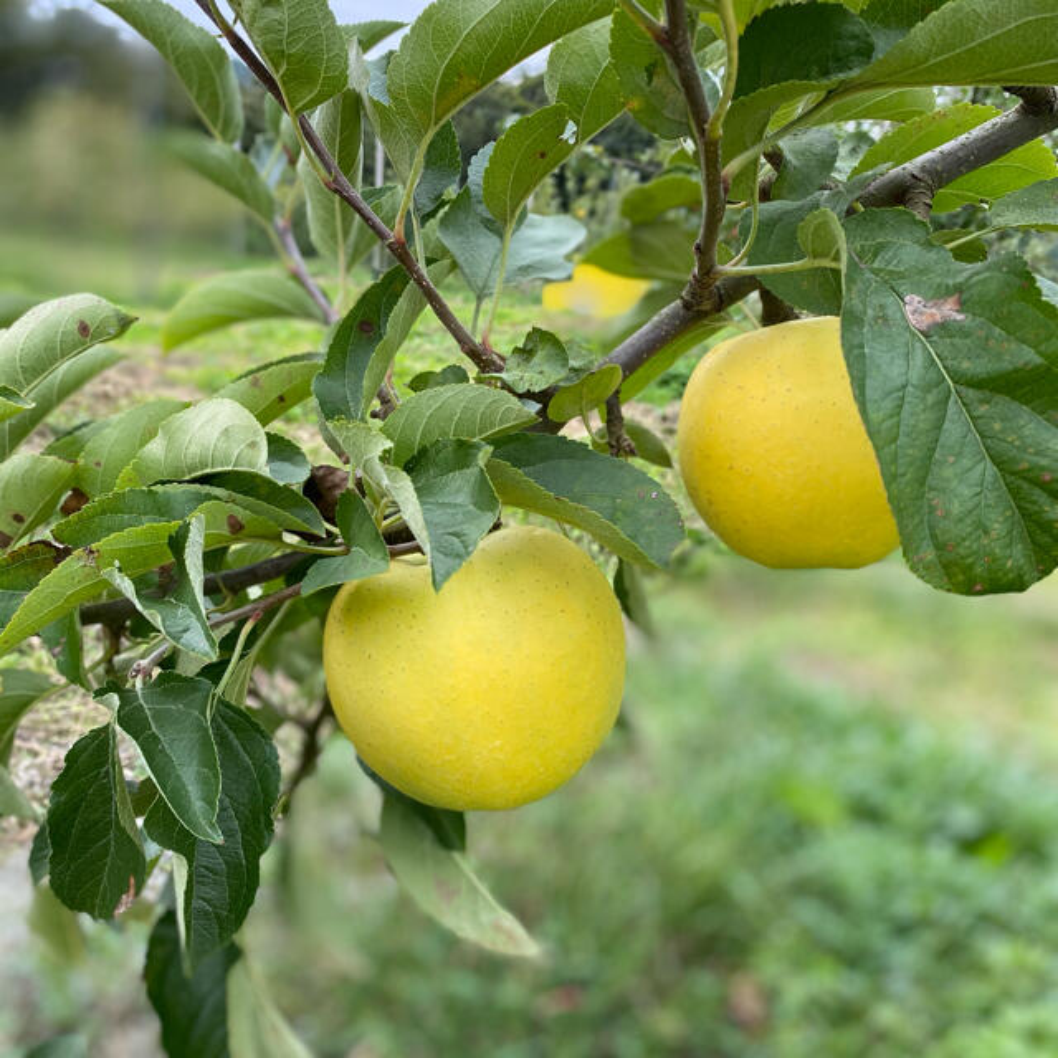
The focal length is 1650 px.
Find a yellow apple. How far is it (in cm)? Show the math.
Location: (480, 670)
Edges: (334, 710), (622, 627)
Span in the image = sqrt((622 - 334)^2 + (710 - 627)^2) = 300 px
Real span: about 8.6 cm
Depth = focal length * real span / span in the image = 1650 * 8.6 / 300 = 47.3 cm
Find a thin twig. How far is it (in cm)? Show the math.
Location: (217, 622)
Edges: (129, 671), (300, 584)
Span in the image = sqrt((300 - 129)^2 + (671 - 584)^2) = 192 px
Real span: about 5.4 cm
Depth = focal length * real span / span in the image = 1650 * 5.4 / 192 = 46.4 cm
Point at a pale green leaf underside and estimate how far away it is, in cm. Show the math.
Location: (587, 495)
Edges: (493, 450), (681, 539)
Span in the image = sqrt((681 - 493)^2 + (539 - 450)^2) = 208 px
Real span: about 5.7 cm
Depth = focal length * real span / span in the image = 1650 * 5.7 / 208 = 45.2 cm
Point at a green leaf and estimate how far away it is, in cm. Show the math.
Location: (240, 830)
Edges: (197, 966), (247, 714)
Span in the image = sqrt((247 - 197)^2 + (966 - 714)^2) = 257 px
Real span: about 7.1 cm
Depth = focal length * real span / span in the image = 1650 * 7.1 / 257 = 45.6 cm
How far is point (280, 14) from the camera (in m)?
0.431
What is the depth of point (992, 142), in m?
0.497
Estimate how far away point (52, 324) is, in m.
0.501
